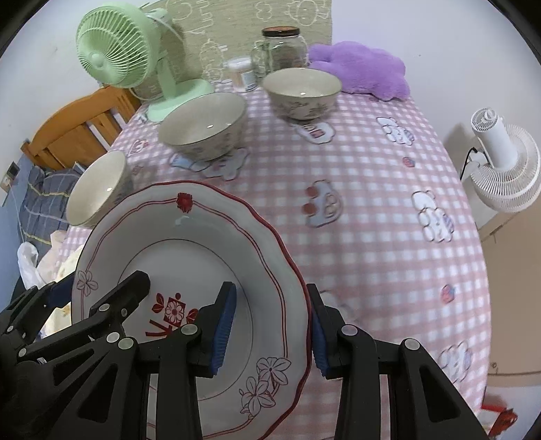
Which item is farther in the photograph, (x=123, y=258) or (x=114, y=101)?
(x=114, y=101)

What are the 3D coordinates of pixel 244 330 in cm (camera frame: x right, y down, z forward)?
(-1.5, 6.3, 11.2)

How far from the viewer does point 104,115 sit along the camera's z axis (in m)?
0.504

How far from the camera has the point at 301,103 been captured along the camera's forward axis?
26.7cm

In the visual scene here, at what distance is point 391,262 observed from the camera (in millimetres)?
207

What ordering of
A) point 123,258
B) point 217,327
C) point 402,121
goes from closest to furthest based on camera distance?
point 217,327, point 123,258, point 402,121

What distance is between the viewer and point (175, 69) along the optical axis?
0.433 metres

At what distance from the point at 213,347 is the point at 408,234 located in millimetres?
243

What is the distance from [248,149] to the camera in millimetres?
309

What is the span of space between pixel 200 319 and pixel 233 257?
0.153ft

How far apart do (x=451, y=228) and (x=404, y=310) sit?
0.142m

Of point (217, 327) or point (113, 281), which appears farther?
point (113, 281)

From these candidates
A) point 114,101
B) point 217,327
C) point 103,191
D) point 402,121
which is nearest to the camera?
point 217,327

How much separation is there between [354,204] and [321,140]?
0.120 meters

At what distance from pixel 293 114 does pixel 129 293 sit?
0.304m

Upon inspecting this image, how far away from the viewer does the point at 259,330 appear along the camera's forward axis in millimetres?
107

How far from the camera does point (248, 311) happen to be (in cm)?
11.5

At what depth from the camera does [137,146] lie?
1.181 ft

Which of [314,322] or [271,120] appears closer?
[314,322]

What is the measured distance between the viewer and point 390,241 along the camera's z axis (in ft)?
0.718

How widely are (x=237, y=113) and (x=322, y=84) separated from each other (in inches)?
6.35

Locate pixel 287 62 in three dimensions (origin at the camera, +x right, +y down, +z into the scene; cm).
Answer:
(3.4, -30.5, 33.4)

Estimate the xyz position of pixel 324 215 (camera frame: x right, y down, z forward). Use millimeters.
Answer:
(63, -5, 243)
